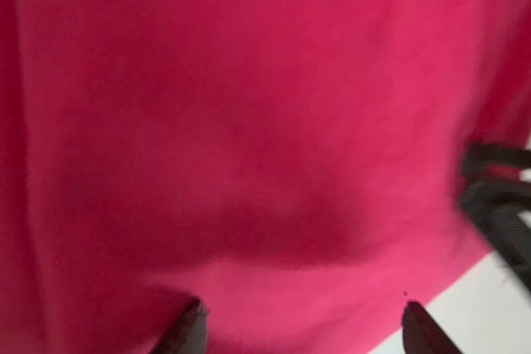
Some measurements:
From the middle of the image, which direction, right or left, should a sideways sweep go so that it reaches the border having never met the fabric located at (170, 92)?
right
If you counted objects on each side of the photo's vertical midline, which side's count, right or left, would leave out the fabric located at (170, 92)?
right
